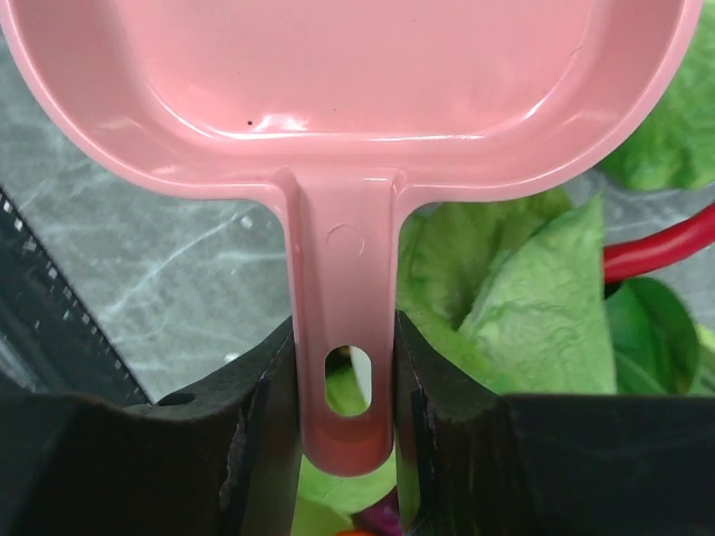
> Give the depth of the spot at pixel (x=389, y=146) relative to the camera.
around 0.117 meters
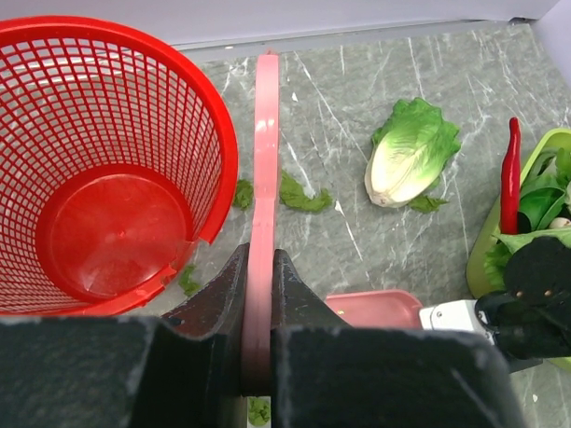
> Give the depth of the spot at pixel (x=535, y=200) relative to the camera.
around 0.504 meters
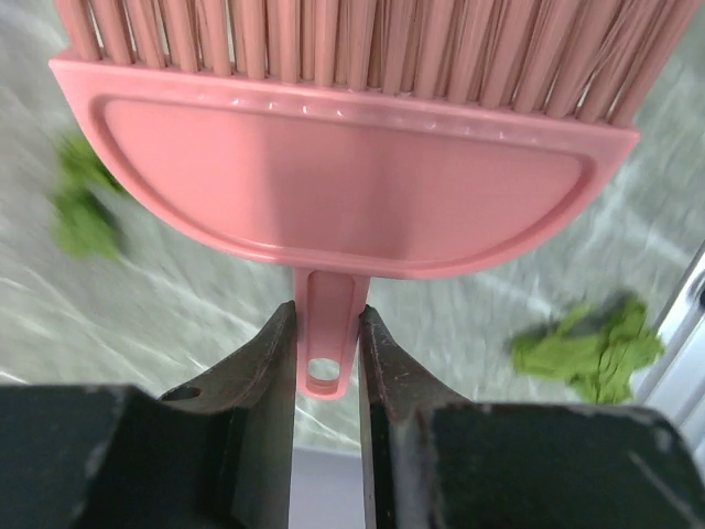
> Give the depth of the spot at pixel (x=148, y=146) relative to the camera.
around 0.098 meters
